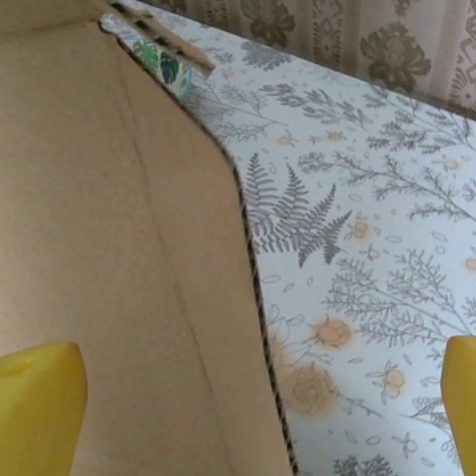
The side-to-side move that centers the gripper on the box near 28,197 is 6.6 centimetres to the left.
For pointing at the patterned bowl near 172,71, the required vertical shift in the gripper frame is down.
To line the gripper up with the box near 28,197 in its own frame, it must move 0.2 centimetres up.
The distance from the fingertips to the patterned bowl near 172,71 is 39.2 centimetres.
